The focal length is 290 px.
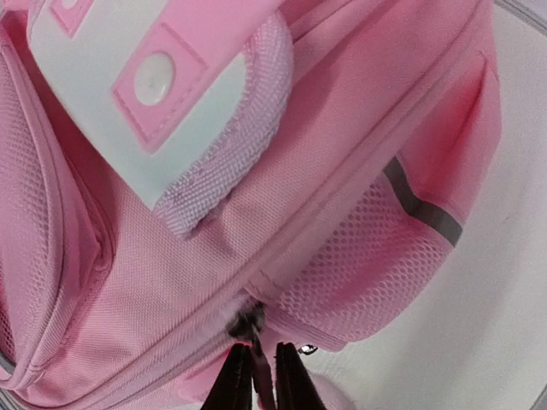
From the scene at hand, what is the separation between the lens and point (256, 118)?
2.92 inches

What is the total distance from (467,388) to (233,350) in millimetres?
216

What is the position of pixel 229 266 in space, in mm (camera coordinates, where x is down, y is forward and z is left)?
(18, 89, 12)

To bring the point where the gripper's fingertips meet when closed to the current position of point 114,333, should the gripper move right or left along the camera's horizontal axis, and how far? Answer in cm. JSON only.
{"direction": "left", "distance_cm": 6.3}

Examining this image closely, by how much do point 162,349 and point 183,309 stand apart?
0.022 m

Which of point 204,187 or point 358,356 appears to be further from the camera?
point 358,356

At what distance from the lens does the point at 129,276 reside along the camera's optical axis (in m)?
0.096

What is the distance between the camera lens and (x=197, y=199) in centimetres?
8.3

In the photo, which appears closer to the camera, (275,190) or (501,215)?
(275,190)

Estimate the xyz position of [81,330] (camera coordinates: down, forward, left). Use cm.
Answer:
(5.4, 10.1, 7.9)

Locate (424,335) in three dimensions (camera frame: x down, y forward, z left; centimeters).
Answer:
(9.4, 18.0, -11.4)

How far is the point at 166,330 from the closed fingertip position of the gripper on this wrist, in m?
0.039

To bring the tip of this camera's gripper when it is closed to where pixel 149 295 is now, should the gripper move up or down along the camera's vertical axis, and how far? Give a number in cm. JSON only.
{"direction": "up", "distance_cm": 2.0}

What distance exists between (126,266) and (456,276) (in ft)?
0.676

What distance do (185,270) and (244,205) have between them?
0.096 feet

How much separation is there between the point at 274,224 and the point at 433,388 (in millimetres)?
207

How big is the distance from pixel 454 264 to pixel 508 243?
5.2 cm

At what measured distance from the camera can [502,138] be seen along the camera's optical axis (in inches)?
6.85

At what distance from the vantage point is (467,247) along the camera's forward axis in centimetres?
17.7

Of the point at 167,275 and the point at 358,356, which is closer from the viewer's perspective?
the point at 167,275

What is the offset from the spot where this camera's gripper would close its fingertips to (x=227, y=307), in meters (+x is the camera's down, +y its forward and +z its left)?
(-0.018, -0.002, 0.015)

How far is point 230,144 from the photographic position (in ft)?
0.254

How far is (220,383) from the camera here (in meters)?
0.067

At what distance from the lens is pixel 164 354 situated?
97mm

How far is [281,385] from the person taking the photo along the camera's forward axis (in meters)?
0.065
